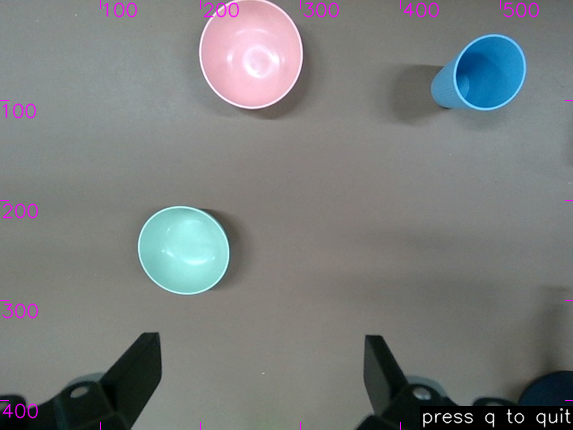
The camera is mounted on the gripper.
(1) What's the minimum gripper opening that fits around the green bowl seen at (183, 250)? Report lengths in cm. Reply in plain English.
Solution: The width of the green bowl seen at (183, 250) is 14 cm.
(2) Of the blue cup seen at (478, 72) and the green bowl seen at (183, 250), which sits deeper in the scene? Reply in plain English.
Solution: Of the blue cup seen at (478, 72) and the green bowl seen at (183, 250), the more remote from the camera is the green bowl.
